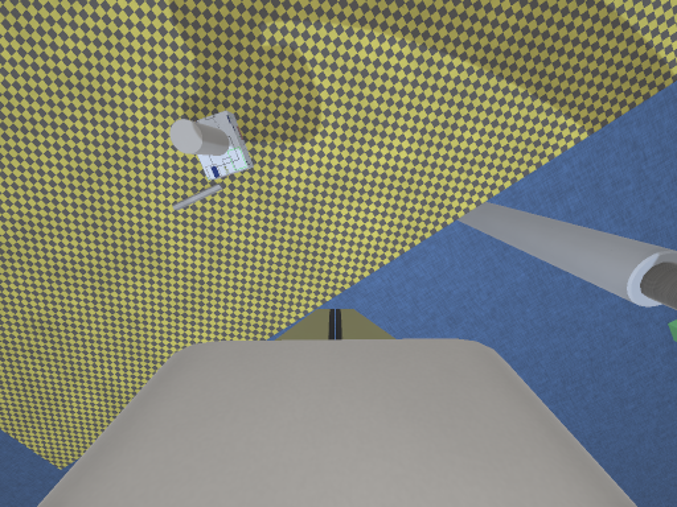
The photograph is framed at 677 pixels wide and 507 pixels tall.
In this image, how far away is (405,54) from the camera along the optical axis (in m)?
0.32

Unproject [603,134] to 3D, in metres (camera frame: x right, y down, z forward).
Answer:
(0.999, -0.451, 1.024)

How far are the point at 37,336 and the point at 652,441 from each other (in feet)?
8.77

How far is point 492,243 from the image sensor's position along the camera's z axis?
115.8 cm

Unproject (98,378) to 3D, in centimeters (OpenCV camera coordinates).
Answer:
(-41.3, 21.5, 46.8)

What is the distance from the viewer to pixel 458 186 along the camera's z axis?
370mm

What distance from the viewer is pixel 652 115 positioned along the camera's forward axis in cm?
100.5

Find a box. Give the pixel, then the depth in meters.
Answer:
(234, 152), 0.330 meters

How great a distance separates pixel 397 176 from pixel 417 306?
0.99 meters

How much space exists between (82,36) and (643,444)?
2.71m

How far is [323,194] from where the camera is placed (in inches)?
14.65

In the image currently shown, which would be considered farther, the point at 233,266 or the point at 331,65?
the point at 233,266

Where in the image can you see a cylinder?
(199, 137)

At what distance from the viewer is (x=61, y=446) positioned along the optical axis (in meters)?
0.52

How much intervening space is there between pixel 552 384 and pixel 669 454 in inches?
37.68

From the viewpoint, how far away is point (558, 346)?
52.18 inches

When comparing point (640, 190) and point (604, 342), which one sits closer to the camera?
point (640, 190)

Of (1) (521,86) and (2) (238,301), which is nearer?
(1) (521,86)

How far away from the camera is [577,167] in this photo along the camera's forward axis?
1.06 meters
